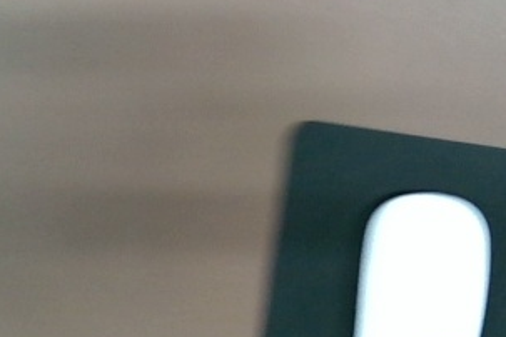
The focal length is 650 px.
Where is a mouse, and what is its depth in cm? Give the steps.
Location: (421, 299)
Edge pixels: (356, 294), (486, 305)
Size in the image = sqrt((486 - 356)**2 + (305 - 294)**2) = 130 px
Physical size ~ 6.4 cm
Depth = focal length * physical size / size in the image = 650 * 6.4 / 130 = 32.0 cm
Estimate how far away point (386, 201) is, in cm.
32.2
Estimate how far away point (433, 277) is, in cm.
30.8
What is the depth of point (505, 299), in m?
0.331
